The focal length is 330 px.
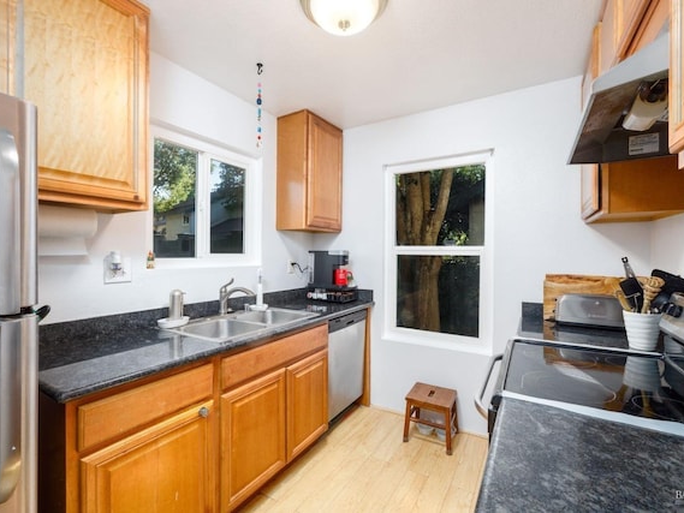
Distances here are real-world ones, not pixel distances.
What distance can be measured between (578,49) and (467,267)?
143cm

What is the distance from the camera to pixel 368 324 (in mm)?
2794

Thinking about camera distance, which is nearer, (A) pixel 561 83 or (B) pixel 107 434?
(B) pixel 107 434

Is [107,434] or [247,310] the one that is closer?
[107,434]

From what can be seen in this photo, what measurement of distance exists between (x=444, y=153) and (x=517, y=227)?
0.75 meters

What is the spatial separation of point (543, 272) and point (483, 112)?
1169 mm

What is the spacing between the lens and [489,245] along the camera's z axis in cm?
242

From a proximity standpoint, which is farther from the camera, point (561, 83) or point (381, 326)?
point (381, 326)

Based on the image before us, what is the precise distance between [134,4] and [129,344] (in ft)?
4.86

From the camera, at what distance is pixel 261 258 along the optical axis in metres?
2.53

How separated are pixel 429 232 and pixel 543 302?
96 centimetres

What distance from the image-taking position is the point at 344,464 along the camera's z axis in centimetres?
203

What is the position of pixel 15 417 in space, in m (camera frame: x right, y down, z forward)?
(-0.77, 0.38, 0.76)

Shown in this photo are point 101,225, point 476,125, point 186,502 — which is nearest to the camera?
point 186,502

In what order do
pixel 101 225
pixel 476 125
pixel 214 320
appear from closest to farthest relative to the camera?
1. pixel 101 225
2. pixel 214 320
3. pixel 476 125

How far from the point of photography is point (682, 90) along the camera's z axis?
68 cm

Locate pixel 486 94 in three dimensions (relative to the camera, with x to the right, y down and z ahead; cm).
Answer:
(98, -111, 230)

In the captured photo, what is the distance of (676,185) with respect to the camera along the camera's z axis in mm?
1429

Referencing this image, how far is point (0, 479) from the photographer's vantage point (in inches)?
29.0

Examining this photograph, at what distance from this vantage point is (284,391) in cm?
185

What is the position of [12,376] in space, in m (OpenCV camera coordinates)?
(-0.77, 0.28, 0.75)

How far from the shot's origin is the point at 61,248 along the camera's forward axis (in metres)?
1.42

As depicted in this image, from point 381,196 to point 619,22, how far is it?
5.72ft
